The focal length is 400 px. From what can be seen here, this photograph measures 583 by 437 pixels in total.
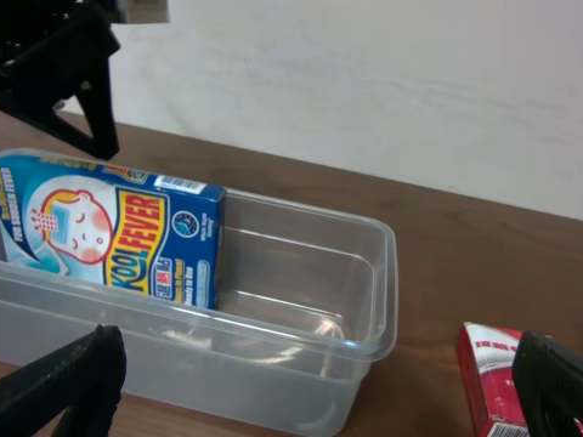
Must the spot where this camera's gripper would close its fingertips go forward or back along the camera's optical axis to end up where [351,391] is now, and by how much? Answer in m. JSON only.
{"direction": "forward", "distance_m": 0.125}

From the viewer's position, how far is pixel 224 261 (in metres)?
0.346

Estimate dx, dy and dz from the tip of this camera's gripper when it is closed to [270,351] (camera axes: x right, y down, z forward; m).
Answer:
(-0.017, 0.037, 0.118)

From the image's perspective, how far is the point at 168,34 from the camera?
576mm

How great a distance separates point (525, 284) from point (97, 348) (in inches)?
17.45

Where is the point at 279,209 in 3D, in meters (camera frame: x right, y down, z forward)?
(-0.008, -0.007, 0.307)

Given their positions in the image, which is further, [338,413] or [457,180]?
[457,180]

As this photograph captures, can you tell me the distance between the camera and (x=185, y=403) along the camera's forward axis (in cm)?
26.0

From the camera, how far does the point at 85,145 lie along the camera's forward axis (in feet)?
0.937

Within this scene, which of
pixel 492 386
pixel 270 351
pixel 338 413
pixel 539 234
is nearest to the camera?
pixel 270 351

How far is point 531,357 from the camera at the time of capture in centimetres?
8.5

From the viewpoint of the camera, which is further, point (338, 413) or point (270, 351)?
point (338, 413)

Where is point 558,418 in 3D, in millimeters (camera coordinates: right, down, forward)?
(56, 42, 79)

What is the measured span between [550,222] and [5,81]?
2.043 feet

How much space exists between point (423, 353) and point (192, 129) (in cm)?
49.0

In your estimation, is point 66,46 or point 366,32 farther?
point 366,32

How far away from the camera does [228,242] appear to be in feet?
1.100

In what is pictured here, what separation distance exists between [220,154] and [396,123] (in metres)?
0.267

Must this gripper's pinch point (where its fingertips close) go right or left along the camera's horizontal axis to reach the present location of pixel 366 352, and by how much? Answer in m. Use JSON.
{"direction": "right", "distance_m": 0.032}

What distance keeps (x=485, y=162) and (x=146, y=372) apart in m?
0.508

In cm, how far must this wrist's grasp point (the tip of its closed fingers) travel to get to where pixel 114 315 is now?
17.4

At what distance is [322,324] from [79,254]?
0.199 meters

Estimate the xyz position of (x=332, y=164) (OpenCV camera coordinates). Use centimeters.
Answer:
(6.4, -8.4, 61.1)

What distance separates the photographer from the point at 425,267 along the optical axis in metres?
0.421

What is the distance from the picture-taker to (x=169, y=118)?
64.3cm

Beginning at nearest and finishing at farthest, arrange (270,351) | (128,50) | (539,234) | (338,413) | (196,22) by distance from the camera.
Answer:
(270,351), (338,413), (539,234), (196,22), (128,50)

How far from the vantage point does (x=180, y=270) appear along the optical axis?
304mm
